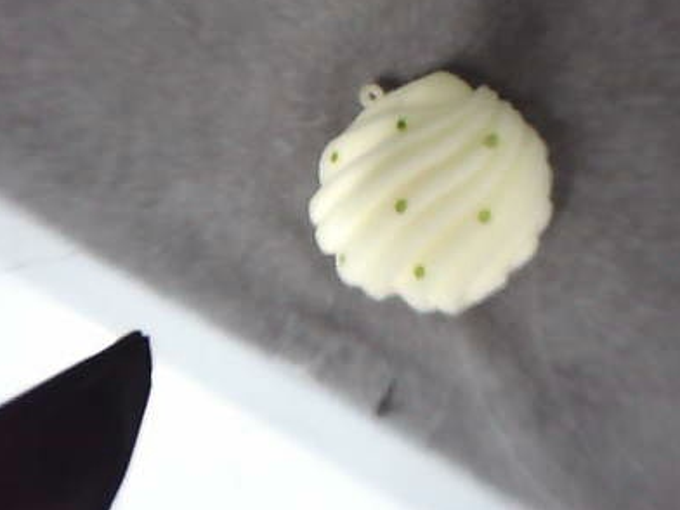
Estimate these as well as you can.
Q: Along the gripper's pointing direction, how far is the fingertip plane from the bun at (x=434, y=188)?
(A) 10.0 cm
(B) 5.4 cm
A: B
